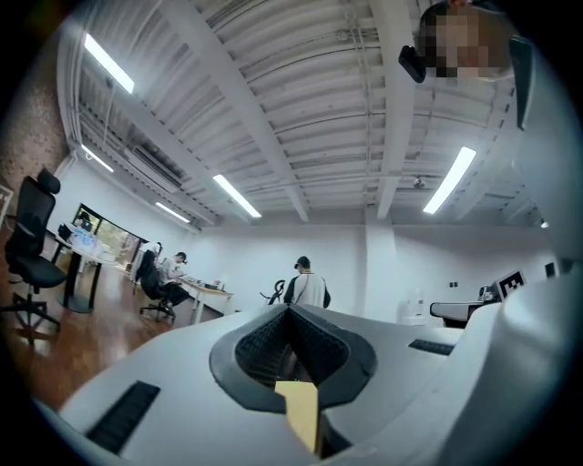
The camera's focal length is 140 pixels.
- the point at x=272, y=187 camera range: 2.36 metres
- camera depth of the point at x=340, y=227: 2.87 metres
- the point at x=369, y=237 range from camera: 2.43 metres
- the point at x=290, y=228 compared to the point at x=220, y=121, nearer: the point at x=220, y=121
- camera depth of the point at x=182, y=289: 2.03 metres
